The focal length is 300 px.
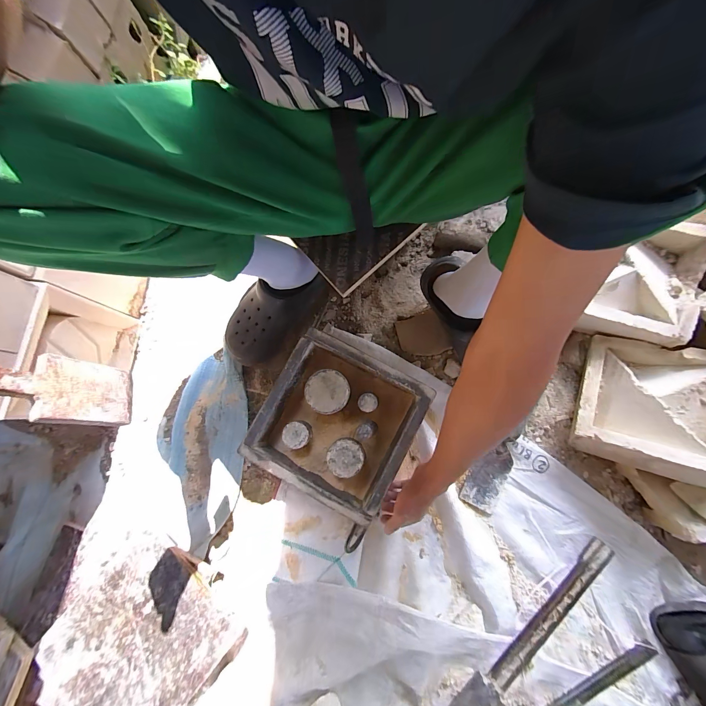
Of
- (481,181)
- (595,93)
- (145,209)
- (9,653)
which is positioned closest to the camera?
(595,93)

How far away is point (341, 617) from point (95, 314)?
683mm

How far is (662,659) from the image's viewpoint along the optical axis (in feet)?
1.594

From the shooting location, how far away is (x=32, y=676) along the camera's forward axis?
0.472 metres

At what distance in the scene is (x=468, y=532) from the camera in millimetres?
532

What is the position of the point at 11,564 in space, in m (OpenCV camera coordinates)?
(-0.589, 0.365, 0.518)

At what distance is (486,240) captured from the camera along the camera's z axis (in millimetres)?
585

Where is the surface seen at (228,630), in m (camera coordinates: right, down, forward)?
(-0.195, 0.436, 0.471)

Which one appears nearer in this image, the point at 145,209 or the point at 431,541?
the point at 145,209

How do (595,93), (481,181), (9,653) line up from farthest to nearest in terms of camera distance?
1. (9,653)
2. (481,181)
3. (595,93)

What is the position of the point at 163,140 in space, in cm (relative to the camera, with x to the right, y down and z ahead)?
(-19.2, -21.5, 30.4)

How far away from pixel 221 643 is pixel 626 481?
0.739 metres

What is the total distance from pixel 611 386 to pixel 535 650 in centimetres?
45.5

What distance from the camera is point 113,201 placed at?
29.1 centimetres

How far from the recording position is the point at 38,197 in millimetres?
252

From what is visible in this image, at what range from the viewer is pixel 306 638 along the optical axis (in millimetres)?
511

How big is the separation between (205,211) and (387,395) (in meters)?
0.391

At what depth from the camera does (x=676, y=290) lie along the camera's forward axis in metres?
0.502

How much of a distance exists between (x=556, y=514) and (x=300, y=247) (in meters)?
0.668

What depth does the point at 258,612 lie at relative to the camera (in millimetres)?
529

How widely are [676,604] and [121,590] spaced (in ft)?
2.979

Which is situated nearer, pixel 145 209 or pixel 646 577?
pixel 145 209
